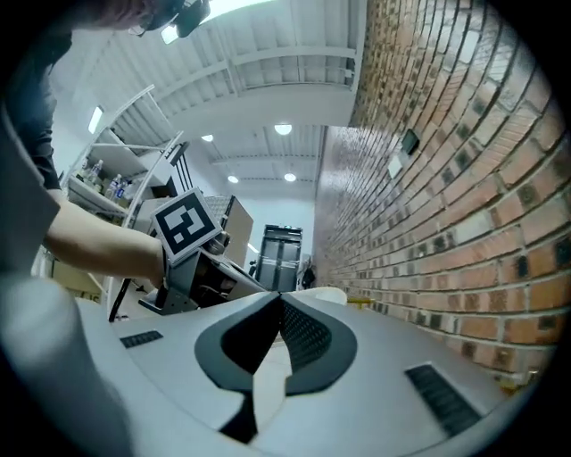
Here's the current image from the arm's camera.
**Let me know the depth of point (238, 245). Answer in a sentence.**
Point (238, 245) sits 209.7 cm from the camera.

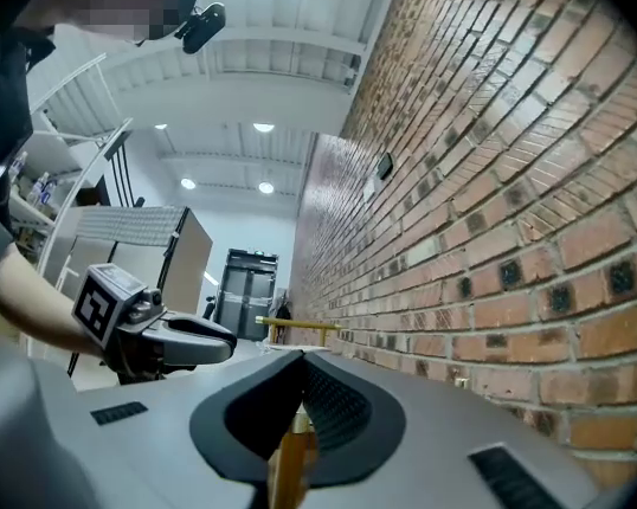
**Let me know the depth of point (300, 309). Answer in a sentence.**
Point (300, 309) sits 256.0 cm from the camera.

